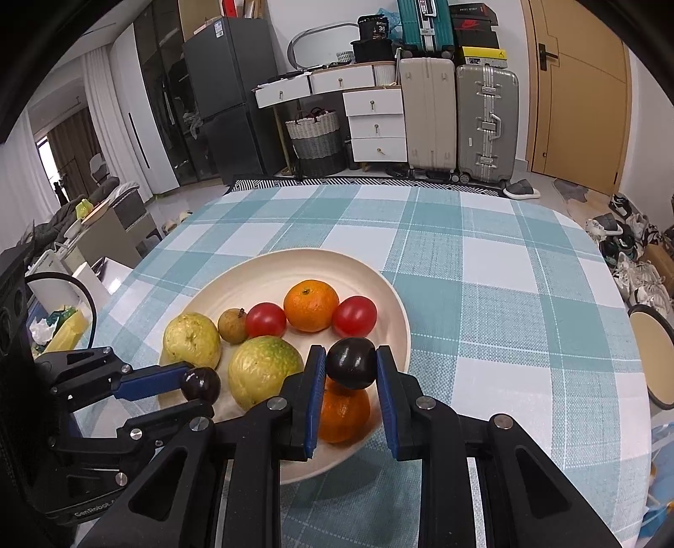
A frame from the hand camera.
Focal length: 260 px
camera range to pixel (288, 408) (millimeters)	67
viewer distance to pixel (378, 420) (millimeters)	127
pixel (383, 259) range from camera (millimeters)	258
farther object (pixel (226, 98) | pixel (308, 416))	pixel (226, 98)
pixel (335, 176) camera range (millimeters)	1621
